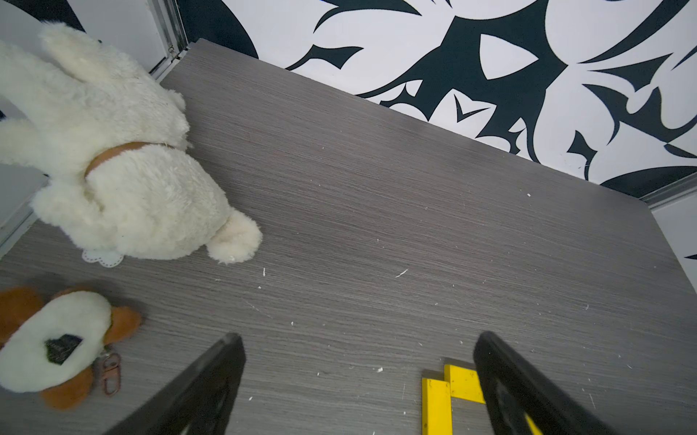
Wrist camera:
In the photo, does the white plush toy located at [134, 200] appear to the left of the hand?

Yes

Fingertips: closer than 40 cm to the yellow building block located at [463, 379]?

Yes

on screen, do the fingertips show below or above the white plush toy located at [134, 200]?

In the camera image, the fingertips are below the white plush toy located at [134, 200].

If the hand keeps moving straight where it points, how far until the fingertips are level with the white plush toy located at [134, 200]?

Around 12.8 cm forward.

